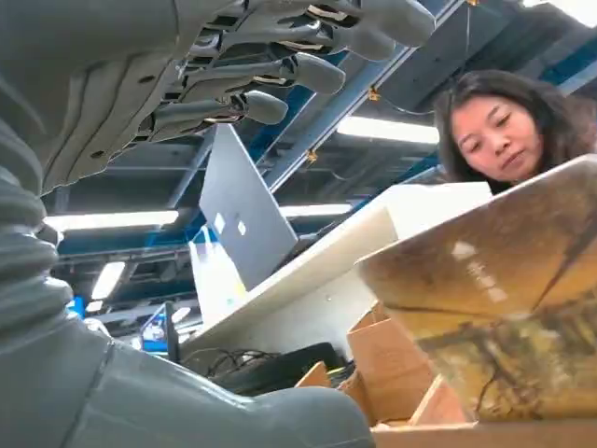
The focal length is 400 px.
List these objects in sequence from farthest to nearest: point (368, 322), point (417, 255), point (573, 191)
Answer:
1. point (368, 322)
2. point (417, 255)
3. point (573, 191)

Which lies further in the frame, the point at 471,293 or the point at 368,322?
the point at 368,322

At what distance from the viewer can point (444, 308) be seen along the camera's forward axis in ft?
0.261

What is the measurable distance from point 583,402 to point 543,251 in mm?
35

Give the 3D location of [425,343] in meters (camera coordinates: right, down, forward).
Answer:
(0.029, 0.027, 0.087)

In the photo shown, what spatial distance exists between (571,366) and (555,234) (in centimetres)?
2.9

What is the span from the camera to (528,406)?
0.080m

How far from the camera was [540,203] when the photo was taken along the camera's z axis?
0.059 meters

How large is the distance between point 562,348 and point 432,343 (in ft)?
0.085

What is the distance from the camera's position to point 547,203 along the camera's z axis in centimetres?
5.8

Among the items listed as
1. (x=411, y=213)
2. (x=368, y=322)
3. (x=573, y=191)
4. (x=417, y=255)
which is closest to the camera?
(x=573, y=191)

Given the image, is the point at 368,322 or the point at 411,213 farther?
the point at 411,213

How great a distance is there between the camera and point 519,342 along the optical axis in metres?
0.073

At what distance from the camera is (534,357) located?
0.239ft

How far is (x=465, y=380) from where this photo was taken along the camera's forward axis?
0.086 m

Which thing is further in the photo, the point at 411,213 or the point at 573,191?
the point at 411,213

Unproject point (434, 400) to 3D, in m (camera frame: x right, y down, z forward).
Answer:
(0.042, 0.054, 0.118)

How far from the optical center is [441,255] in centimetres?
7.4

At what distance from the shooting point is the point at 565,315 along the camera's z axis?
6.5cm

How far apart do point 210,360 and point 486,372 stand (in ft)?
3.181

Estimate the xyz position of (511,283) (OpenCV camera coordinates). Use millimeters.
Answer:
(38, 11, 68)

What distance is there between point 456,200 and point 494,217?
42.2 cm
